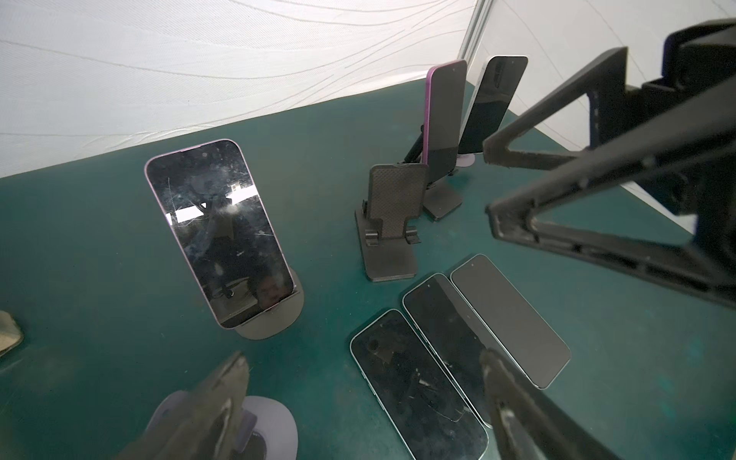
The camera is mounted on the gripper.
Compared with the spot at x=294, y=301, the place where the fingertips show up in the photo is lower.
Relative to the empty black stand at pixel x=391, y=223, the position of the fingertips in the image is lower.
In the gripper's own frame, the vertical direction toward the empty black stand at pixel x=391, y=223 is down.
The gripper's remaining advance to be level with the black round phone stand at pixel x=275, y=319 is 15 cm.
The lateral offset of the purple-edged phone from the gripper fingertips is 12 cm to the left.
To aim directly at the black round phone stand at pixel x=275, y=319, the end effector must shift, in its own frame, down.
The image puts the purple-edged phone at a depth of 22 cm.
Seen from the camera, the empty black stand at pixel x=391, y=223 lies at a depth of 32 cm.
